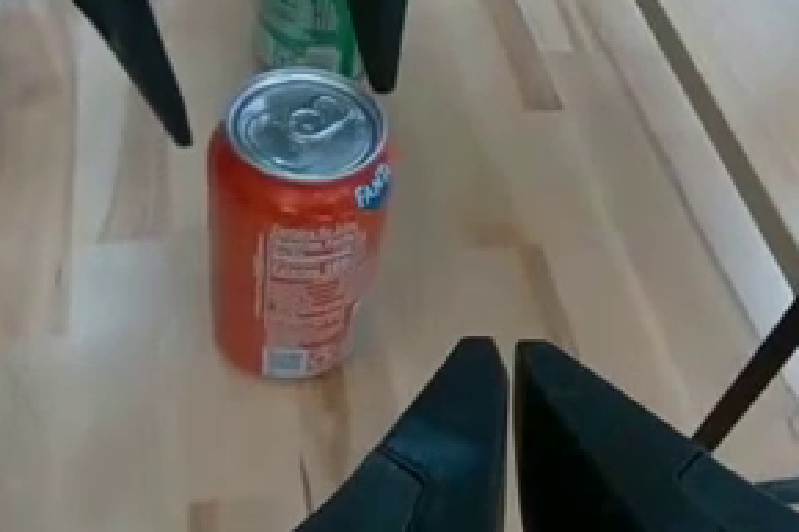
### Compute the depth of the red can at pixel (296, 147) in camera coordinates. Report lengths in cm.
29.5 cm

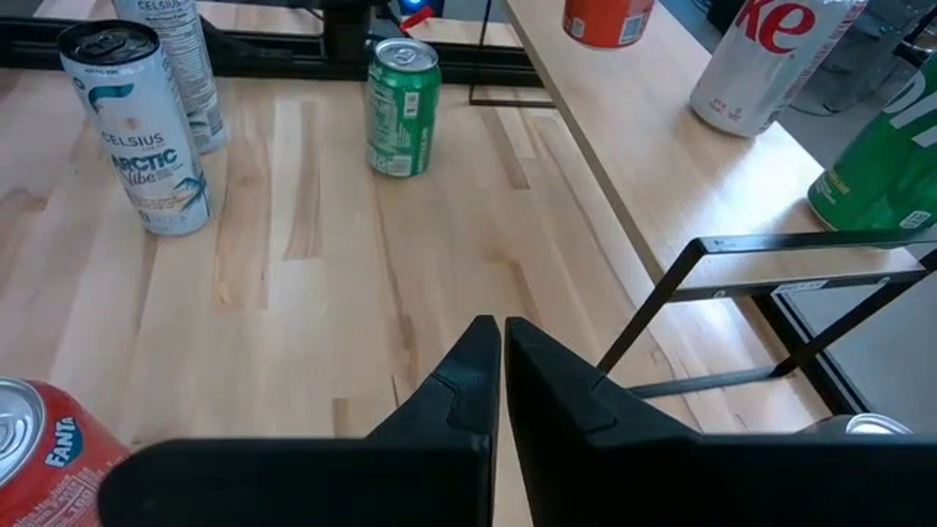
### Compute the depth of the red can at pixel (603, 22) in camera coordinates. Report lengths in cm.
34.6 cm

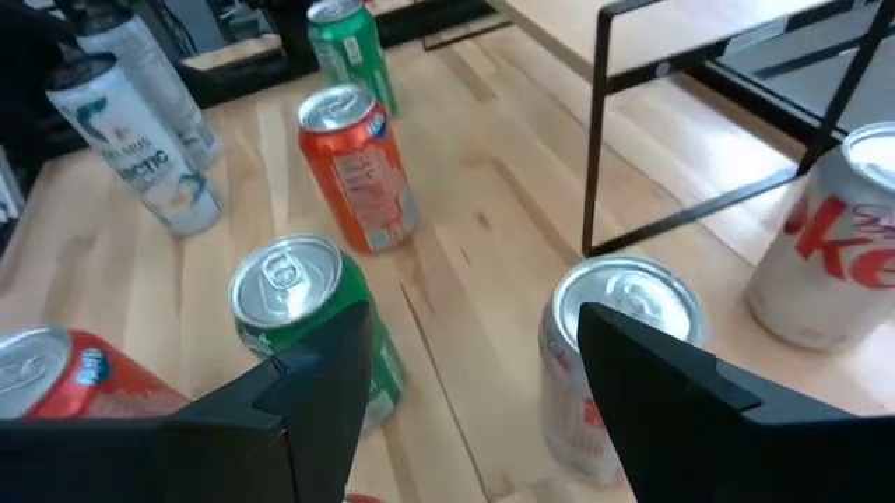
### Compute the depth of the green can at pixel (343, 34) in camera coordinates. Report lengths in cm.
41.4 cm

